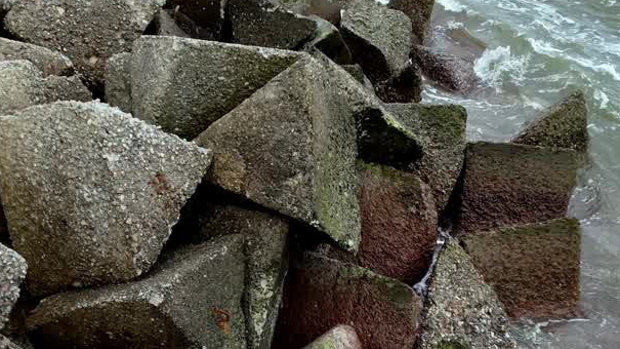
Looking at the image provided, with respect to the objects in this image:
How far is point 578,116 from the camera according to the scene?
179 inches

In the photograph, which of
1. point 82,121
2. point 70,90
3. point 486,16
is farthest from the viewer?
point 486,16

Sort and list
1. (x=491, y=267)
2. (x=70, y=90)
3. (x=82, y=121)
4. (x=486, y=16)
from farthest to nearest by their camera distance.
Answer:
(x=486, y=16) > (x=491, y=267) > (x=70, y=90) > (x=82, y=121)

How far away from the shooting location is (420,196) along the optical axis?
12.1 feet

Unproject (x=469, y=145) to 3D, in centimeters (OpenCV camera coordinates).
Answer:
(75, -14, 409)

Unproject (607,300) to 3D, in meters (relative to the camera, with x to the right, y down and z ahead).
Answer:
(1.37, 0.58, 4.06)

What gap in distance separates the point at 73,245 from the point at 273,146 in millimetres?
749

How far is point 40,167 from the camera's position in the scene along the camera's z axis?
8.85 feet

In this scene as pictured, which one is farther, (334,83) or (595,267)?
(595,267)

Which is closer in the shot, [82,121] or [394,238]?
[82,121]

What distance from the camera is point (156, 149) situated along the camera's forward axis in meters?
2.75

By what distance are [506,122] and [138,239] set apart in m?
3.22

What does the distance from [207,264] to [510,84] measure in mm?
3565

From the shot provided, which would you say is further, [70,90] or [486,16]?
[486,16]

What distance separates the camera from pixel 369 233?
369 cm

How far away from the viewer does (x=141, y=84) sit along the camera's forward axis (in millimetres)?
3168

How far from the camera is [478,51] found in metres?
6.04

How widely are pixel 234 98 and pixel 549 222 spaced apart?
1543mm

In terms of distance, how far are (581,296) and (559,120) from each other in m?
0.96

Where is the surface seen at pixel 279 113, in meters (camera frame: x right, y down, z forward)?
(-0.11, -0.21, 2.95)

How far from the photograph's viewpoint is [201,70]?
3.17 metres

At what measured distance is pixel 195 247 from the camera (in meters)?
2.91

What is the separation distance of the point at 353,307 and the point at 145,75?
3.86ft
